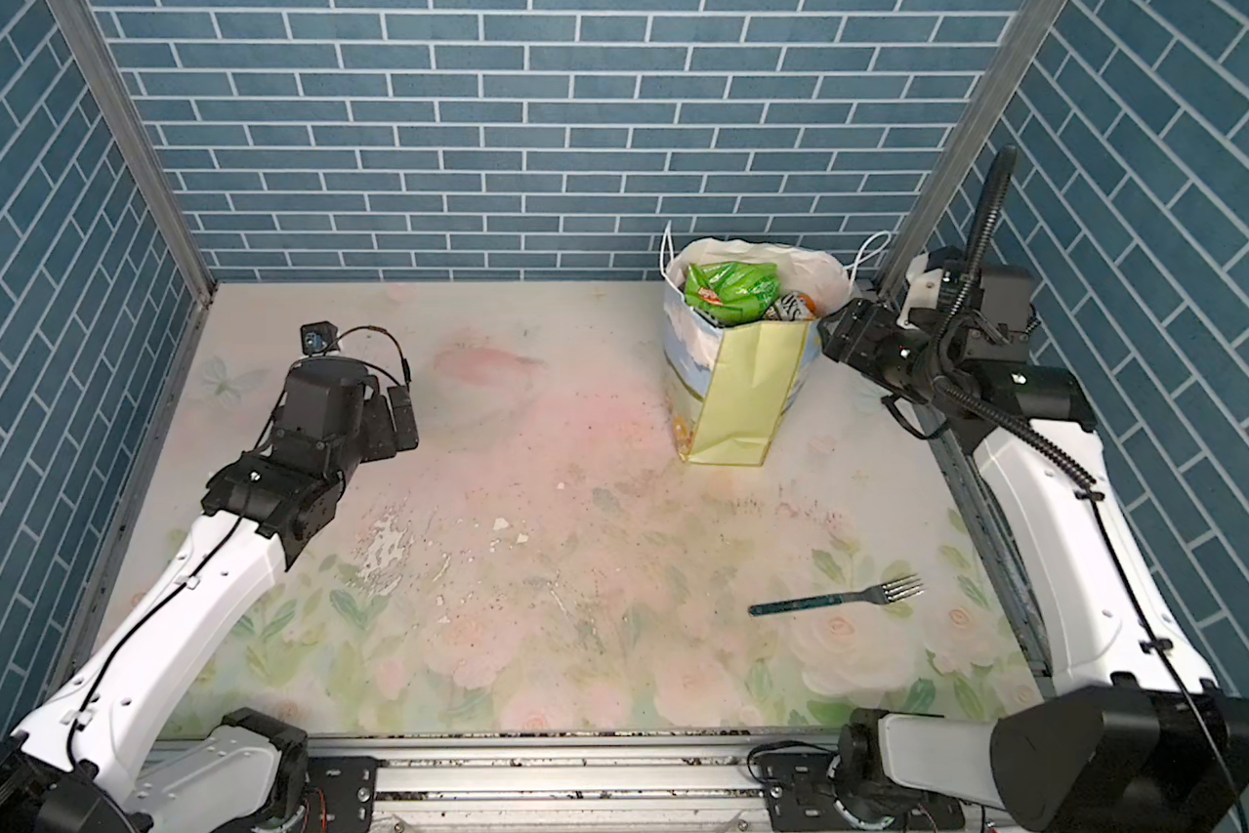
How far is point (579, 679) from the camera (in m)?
0.83
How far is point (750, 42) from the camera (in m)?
0.95
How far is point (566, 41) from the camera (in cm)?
95.4
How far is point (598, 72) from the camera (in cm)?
98.8
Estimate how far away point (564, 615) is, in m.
0.88
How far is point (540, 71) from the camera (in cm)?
98.6
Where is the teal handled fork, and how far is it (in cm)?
(897, 589), 89.0 cm
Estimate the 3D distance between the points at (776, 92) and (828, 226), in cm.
29.0
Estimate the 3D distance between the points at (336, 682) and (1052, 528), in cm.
71.9
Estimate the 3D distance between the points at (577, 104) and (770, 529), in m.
0.64
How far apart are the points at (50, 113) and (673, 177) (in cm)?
85.0
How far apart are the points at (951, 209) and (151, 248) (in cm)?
125.8
